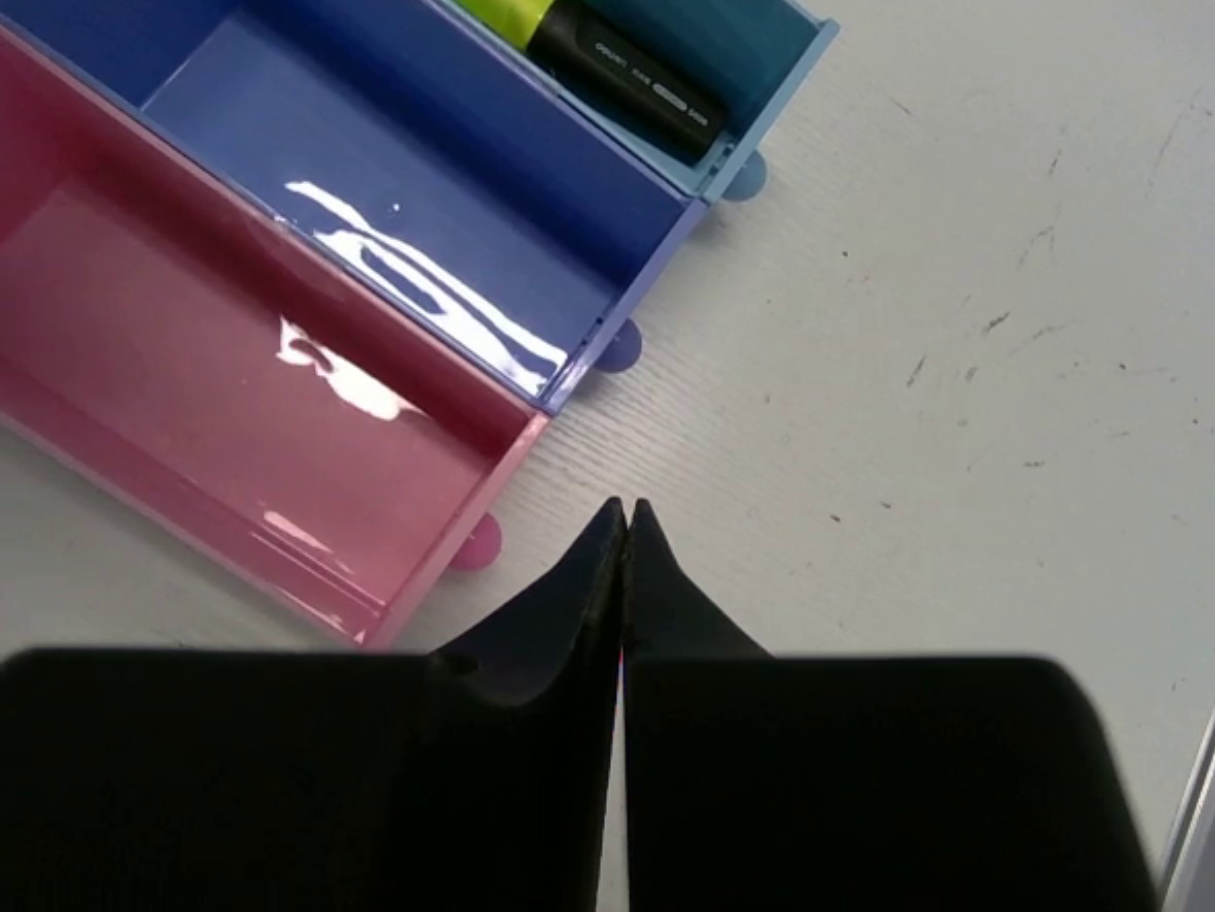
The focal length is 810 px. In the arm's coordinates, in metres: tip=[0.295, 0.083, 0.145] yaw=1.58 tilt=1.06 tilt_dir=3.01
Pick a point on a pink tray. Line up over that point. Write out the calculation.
Pink tray: pixel (180, 339)
Spot straight below the gripper: (546, 534)
Error right in the picture ~ -0.117 m
Error up in the picture ~ 0.059 m
Picture right, in the arm's axes = (cos(yaw), sin(yaw)) = (cos(1.58), sin(1.58)) = (-0.009, 1.000)
Picture up, in the arm's axes = (-sin(yaw), cos(yaw)) = (-1.000, -0.009)
Move = error right * picture right + error up * picture up = -0.117 * (-0.009, 1.000) + 0.059 * (-1.000, -0.009) = (-0.058, -0.118) m
Target = tip + move = (0.295, 0.083) + (-0.058, -0.118) = (0.237, -0.035) m
Distance to move = sqrt((-0.058)**2 + (-0.118)**2) = 0.131 m
Lined up to begin with (within 0.02 m)? 0.131 >= 0.02, so no
